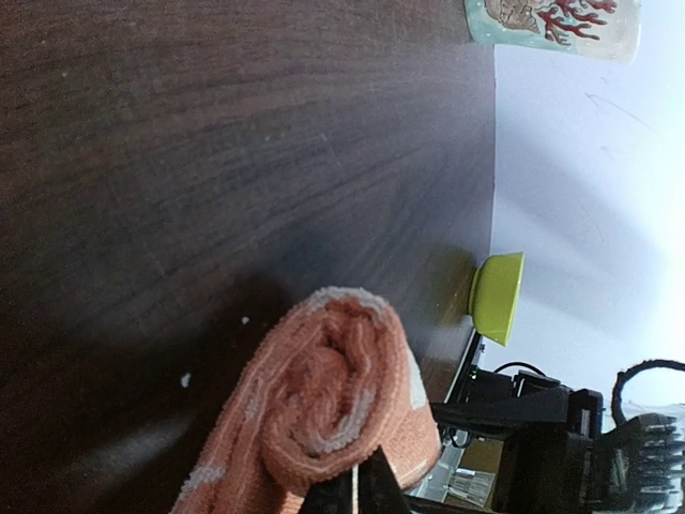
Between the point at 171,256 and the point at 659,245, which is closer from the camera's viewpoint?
the point at 171,256

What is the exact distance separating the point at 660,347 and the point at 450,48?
62.0 cm

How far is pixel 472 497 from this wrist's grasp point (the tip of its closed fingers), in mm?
764

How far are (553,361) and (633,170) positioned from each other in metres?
0.363

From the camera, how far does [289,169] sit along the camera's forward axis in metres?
0.092

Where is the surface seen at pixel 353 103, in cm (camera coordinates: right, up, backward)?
(0.1, 5.5, -11.3)

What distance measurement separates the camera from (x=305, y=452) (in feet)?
0.236

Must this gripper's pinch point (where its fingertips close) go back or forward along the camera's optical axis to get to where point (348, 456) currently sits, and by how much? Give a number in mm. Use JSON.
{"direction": "back", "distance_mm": 23}

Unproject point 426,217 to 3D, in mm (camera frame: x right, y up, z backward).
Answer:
(42, 28, -199)

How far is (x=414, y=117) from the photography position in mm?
163

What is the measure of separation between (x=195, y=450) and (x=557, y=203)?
530mm

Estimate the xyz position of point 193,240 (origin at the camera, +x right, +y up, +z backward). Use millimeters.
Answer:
(-32, 6, -69)

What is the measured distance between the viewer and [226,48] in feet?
0.211

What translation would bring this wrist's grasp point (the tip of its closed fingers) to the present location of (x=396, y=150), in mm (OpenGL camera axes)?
(18, 104, -56)

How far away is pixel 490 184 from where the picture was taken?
0.415 metres

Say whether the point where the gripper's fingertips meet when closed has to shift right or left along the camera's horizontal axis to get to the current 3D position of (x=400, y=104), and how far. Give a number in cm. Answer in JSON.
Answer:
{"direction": "right", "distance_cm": 2.0}

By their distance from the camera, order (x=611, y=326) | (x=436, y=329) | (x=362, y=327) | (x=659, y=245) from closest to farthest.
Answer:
(x=362, y=327)
(x=436, y=329)
(x=659, y=245)
(x=611, y=326)

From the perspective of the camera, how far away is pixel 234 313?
8.3 centimetres

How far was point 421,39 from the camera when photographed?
0.157 m

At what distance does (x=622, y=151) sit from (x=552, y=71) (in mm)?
146

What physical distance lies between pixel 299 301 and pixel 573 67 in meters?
0.488

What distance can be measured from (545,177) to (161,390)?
52.2cm

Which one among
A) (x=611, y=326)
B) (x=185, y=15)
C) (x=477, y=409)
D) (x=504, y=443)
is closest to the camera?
(x=185, y=15)

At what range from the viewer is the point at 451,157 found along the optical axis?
0.755 ft

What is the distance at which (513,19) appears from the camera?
0.212 metres

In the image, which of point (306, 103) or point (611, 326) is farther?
point (611, 326)

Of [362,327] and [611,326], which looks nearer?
[362,327]
